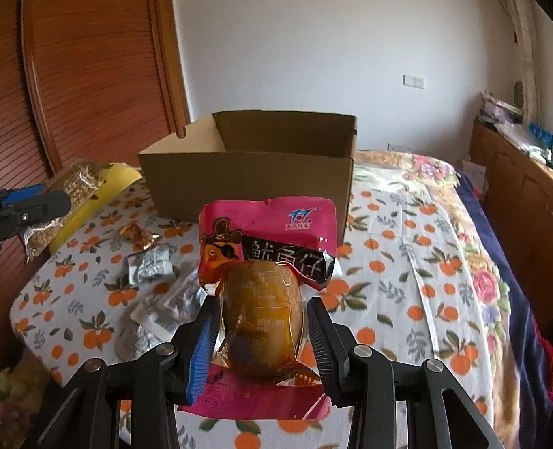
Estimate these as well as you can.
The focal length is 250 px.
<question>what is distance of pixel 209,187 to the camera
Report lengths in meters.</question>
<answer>0.324 m</answer>
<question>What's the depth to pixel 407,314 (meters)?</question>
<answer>0.231 m</answer>
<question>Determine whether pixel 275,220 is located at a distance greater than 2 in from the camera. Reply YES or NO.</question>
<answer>YES</answer>
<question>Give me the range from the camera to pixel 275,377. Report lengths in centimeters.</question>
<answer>9.0 cm</answer>
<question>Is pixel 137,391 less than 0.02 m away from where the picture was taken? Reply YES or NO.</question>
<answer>NO</answer>
